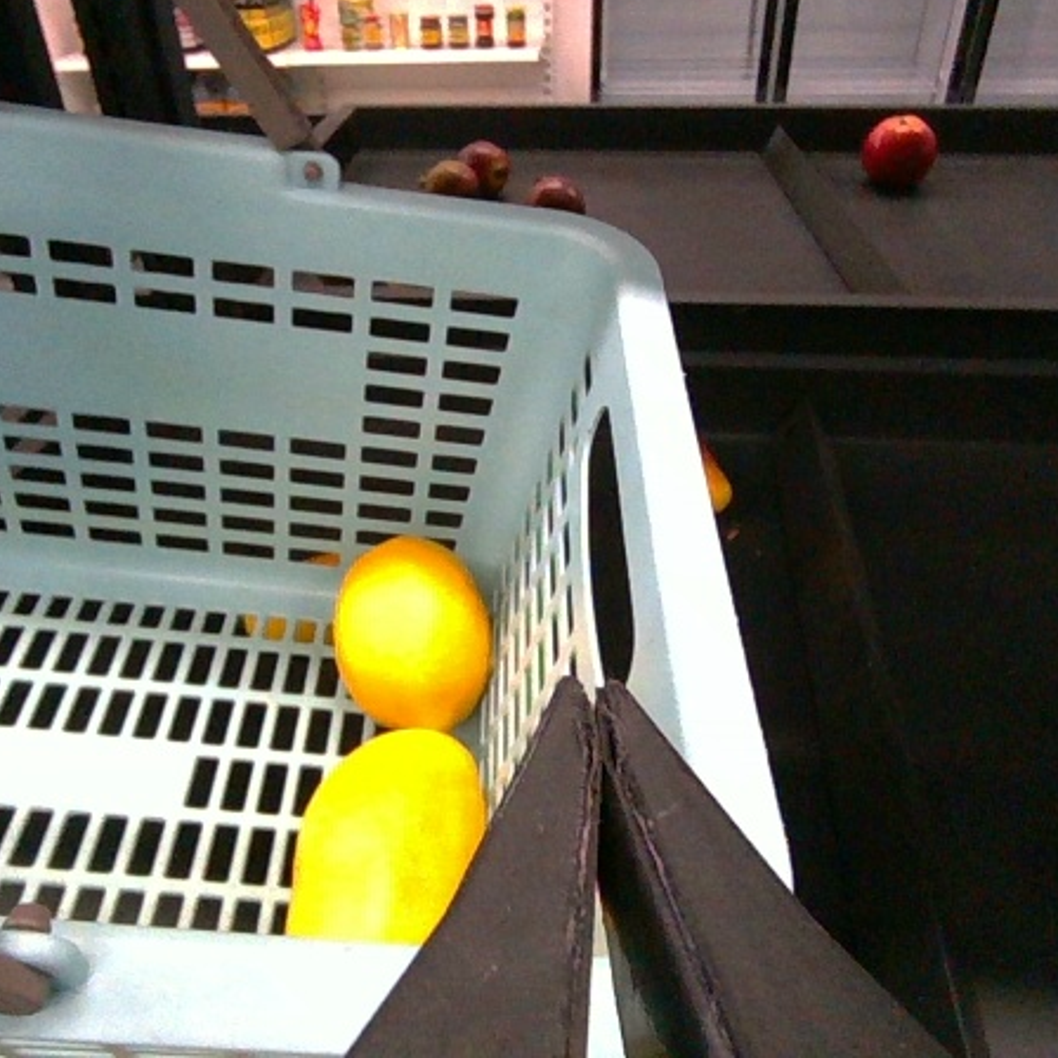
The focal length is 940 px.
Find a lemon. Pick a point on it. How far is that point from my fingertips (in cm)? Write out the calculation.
Where the fingertips would meet: at (586, 713), depth ≈ 10.0 cm
Lemon: at (412, 629), depth ≈ 36.7 cm
Ahead = object depth - fingertip depth = 36.7 - 10.0 = 26.7 cm
Right of the fingertips ≈ -4.7 cm
Down from the fingertips ≈ 2.7 cm
Total distance = sqrt(ahead^2 + right^2 + down^2) = sqrt(26.7^2 + (-4.7)^2 + 2.7^2) = 27.2 cm
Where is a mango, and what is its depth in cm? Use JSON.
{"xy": [381, 834], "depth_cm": 30.7}
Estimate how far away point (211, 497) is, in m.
0.407
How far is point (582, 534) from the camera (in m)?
0.287
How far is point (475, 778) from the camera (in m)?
0.346
